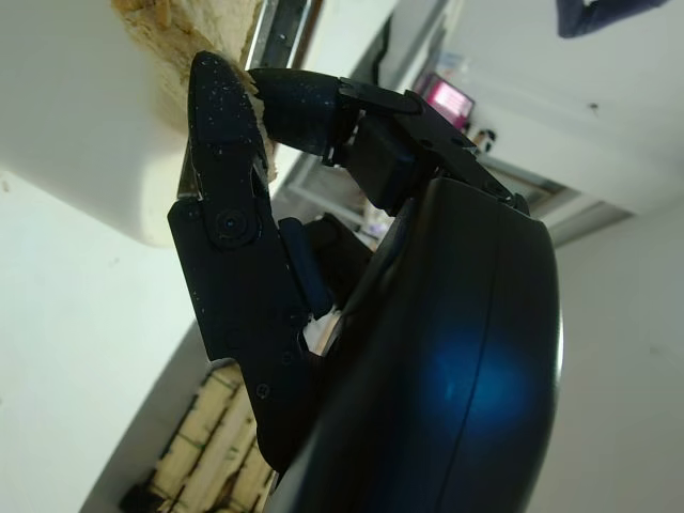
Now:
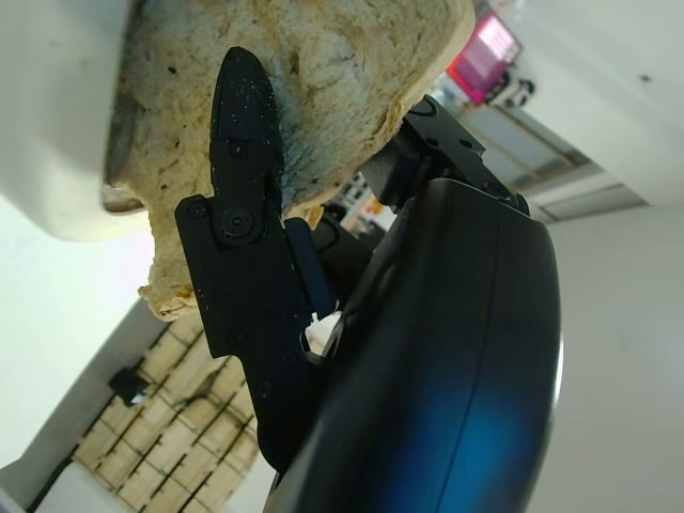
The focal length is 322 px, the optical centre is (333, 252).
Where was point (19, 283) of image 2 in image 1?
[53, 356]
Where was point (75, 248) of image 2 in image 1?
[105, 318]
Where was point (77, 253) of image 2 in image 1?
[106, 324]
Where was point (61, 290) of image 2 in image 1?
[90, 364]
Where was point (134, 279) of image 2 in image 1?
[155, 353]
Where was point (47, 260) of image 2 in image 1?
[80, 330]
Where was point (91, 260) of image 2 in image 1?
[118, 331]
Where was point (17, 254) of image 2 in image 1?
[54, 324]
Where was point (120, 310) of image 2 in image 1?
[142, 389]
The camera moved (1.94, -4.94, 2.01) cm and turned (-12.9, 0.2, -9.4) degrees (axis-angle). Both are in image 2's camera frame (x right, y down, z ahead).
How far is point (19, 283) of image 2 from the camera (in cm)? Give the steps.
Same point in image 1: (53, 356)
Lens distortion: small
Corrected for the turn = (53, 356) rotated by (12.9, -0.2, 9.4) degrees = (52, 236)
Shift in y = 236 - 283 = -47 px
Pixels from centre = 236 - 252 = -16 px
Depth = (focal length * move down - pixels from centre * move ahead) / shift = (322 * (-4.94) - (-16) * 2.01) / (-47) = (-1590.68 - (-32.16)) / (-47) = -1558.52 / (-47) = 33.2 cm
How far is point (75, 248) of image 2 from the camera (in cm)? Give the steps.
Same point in image 1: (105, 318)
Lens distortion: small
Corrected for the turn = (105, 318) rotated by (12.9, -0.2, 9.4) degrees = (103, 207)
Shift in y = 207 - 248 = -41 px
Pixels from centre = 207 - 252 = -45 px
Depth = (focal length * move down - pixels from centre * move ahead) / shift = (322 * (-4.94) - (-45) * 2.01) / (-41) = (-1590.68 - (-90.45)) / (-41) = -1500.23 / (-41) = 36.6 cm
